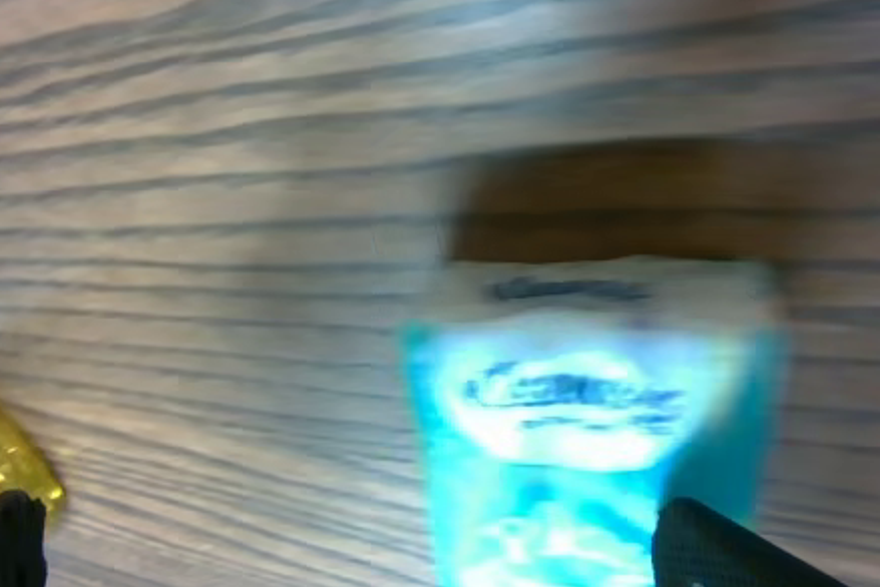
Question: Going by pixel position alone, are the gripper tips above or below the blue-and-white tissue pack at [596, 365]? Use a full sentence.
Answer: The gripper tips appear below the blue-and-white tissue pack at [596, 365] in the shot.

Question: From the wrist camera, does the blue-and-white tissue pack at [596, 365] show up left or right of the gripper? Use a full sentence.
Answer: To line up with the blue-and-white tissue pack at [596, 365], the gripper must shift right.

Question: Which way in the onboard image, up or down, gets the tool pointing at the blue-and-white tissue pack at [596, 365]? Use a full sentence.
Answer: For the jaws to point directly at the blue-and-white tissue pack at [596, 365], the camera frame direction is up.

